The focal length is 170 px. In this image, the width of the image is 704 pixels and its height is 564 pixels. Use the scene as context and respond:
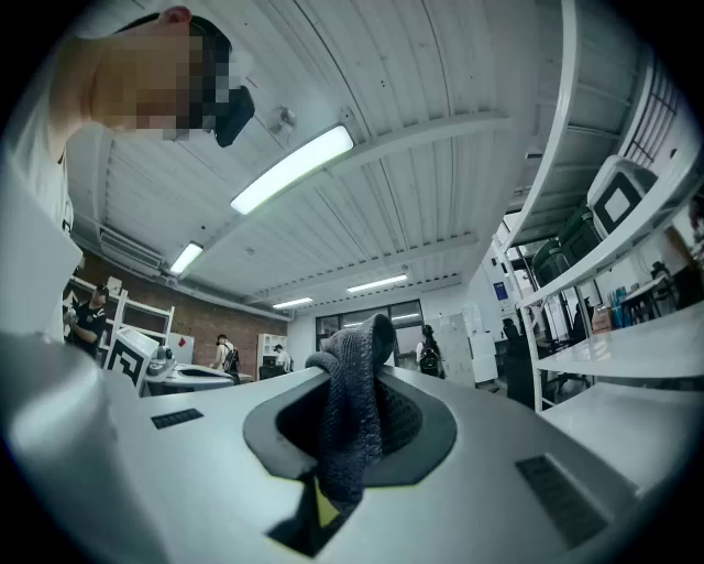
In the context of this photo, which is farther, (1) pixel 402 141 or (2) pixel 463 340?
(2) pixel 463 340

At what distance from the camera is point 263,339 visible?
14.795ft

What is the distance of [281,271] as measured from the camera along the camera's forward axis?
3299mm

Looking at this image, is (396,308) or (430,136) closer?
(430,136)

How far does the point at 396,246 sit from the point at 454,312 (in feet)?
8.548

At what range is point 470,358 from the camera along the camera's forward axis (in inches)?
119.25

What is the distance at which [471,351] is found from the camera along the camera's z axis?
3110 mm

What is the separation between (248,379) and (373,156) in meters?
4.917

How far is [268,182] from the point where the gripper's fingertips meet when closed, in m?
1.494

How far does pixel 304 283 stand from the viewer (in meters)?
3.638

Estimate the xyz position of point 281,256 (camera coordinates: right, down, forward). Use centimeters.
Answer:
(-125.6, -45.4, 279.9)

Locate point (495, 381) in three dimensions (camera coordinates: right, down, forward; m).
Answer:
(3.051, 2.125, 2.576)

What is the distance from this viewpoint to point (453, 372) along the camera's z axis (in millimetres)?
3075

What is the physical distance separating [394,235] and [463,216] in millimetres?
1106

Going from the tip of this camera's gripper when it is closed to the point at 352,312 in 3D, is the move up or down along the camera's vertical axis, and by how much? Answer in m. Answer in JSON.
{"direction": "down", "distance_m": 0.847}

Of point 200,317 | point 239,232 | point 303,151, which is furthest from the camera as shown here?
point 200,317

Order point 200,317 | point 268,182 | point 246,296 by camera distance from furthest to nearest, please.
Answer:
point 246,296 > point 200,317 > point 268,182

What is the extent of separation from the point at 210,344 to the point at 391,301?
194.39 inches

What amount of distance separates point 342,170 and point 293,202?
2.688ft

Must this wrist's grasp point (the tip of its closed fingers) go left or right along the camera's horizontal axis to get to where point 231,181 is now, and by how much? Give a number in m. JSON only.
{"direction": "left", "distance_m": 1.288}

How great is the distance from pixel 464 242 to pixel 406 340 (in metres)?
3.060

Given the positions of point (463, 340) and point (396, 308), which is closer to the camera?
point (463, 340)

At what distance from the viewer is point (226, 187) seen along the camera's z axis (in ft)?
4.771

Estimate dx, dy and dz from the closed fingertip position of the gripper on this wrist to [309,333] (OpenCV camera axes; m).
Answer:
(-1.332, 1.567, 4.945)

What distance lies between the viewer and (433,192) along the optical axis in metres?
1.773

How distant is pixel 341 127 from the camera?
33.28 inches

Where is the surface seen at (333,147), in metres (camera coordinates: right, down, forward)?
(-0.126, -0.930, 0.965)
